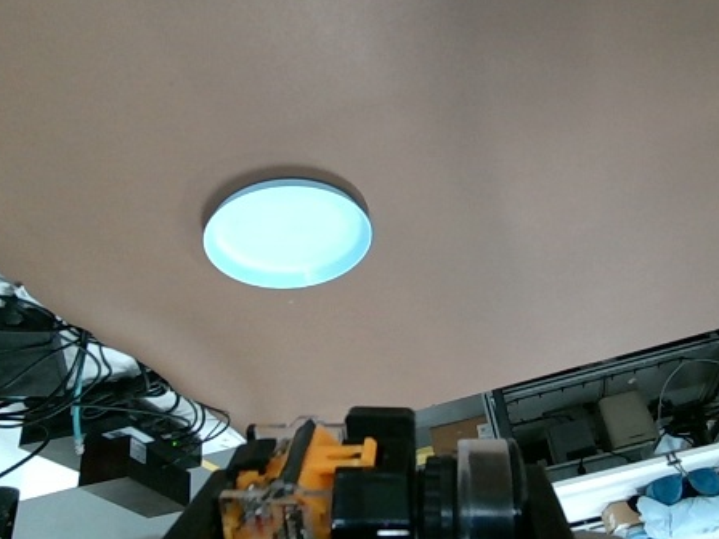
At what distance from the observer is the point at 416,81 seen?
1.845 ft

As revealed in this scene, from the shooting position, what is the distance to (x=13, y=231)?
0.670 metres

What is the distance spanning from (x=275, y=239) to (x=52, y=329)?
322 millimetres

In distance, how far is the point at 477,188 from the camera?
69.4cm

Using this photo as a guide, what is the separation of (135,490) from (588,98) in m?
0.909

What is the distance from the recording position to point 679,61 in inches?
22.48

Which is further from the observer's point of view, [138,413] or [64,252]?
[138,413]

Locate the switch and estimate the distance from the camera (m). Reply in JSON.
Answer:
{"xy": [310, 526], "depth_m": 0.132}

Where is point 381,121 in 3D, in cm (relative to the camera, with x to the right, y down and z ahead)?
(2.2, -14.3, 59.9)

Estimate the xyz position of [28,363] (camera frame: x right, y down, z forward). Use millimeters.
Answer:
(-429, 122, 850)

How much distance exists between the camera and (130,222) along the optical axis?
0.679 meters

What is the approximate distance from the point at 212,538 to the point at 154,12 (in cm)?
45.1

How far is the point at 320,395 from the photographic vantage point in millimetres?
1104

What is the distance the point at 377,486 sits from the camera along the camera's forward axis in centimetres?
13.1

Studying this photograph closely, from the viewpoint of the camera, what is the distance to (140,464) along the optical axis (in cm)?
104.2

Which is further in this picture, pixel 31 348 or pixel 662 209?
pixel 31 348

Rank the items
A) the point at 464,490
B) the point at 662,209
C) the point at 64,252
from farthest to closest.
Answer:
the point at 662,209
the point at 64,252
the point at 464,490

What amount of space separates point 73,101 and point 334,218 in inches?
10.94
